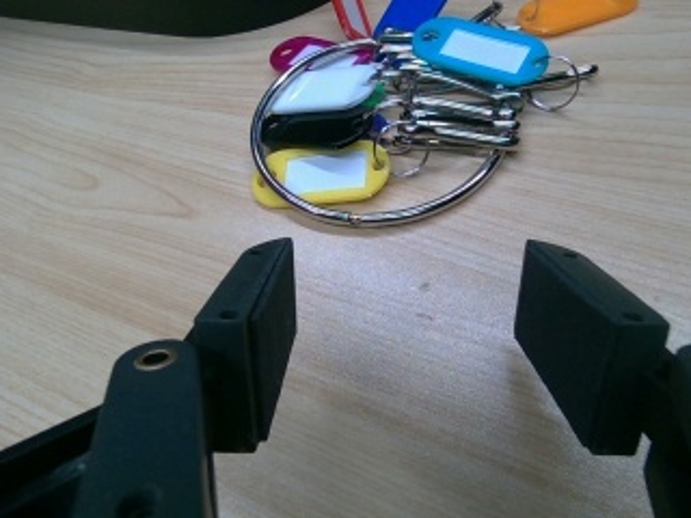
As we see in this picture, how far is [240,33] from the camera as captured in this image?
22.6 centimetres

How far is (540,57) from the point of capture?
5.94 inches

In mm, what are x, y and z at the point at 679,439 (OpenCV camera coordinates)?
(45, 24, 60)

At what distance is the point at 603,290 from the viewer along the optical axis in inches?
2.91

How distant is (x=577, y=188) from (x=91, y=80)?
222 millimetres

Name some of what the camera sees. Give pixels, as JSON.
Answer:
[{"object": "metal ring", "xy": [387, 130]}]

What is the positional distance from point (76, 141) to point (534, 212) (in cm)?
18.6

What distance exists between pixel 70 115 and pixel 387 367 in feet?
0.62

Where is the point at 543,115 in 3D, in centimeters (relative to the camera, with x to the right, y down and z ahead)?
(6.7, -4.9, 15.6)

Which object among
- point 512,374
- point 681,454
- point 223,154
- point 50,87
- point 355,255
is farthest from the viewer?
point 50,87

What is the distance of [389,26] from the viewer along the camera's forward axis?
0.18 m

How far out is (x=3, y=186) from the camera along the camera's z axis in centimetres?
19.7

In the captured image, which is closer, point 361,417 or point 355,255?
point 361,417

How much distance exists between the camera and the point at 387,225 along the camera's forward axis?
0.466 ft

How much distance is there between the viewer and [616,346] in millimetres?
66

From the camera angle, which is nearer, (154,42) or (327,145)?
(327,145)

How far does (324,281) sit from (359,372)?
3.0cm

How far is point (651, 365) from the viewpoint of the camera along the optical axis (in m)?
0.07
